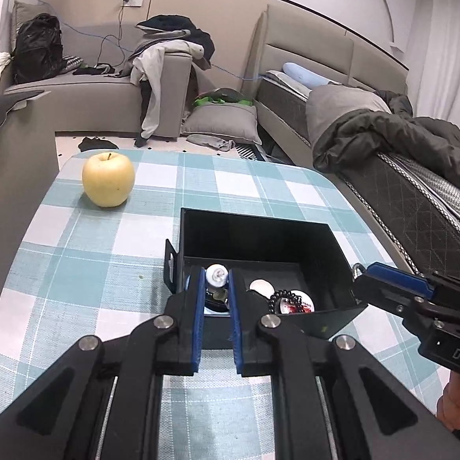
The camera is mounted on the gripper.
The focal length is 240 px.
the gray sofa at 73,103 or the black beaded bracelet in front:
The black beaded bracelet
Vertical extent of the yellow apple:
7.0 cm
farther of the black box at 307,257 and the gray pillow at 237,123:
The gray pillow
